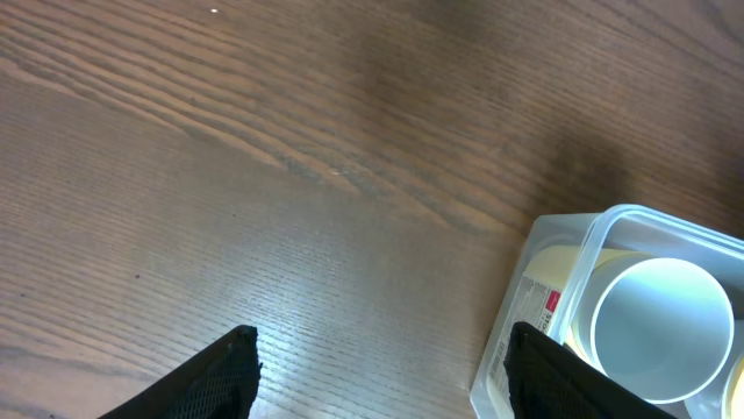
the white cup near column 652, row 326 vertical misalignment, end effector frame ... 3.7 in down
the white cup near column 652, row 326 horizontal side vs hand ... right
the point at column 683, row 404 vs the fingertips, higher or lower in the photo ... lower
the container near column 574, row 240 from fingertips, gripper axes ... 4.7 in to the right, 1.7 in down and 4.9 in forward
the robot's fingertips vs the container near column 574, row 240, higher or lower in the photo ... lower
